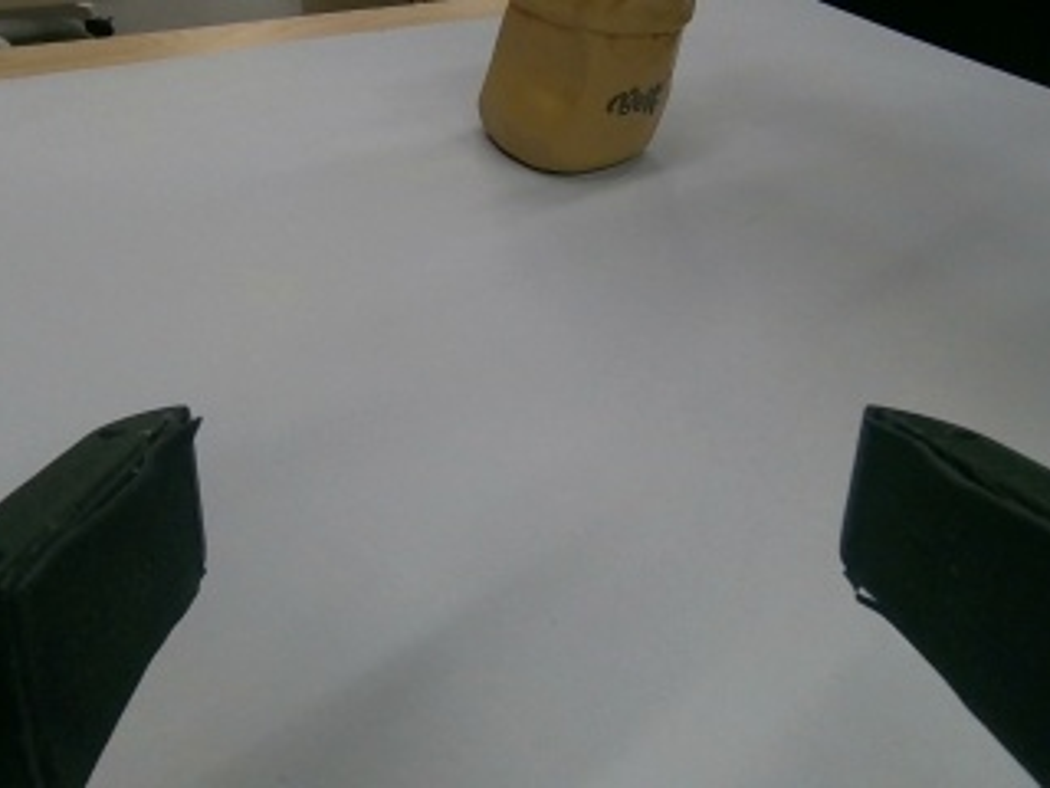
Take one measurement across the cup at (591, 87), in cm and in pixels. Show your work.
True span: about 7.9 cm
Endpoints: (483, 87), (667, 87)
Span in pixels = 667 - 483 = 184 px
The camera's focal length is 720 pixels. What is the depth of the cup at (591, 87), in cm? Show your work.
Distance = focal length * true span / span in pixels = 720 * 7.9 / 184 = 30.9 cm
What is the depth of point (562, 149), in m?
0.301
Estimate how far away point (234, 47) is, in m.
0.381
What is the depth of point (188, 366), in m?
0.206
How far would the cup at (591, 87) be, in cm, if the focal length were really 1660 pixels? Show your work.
Distance = focal length * true span / span in pixels = 1660 * 7.9 / 184 = 71.3 cm
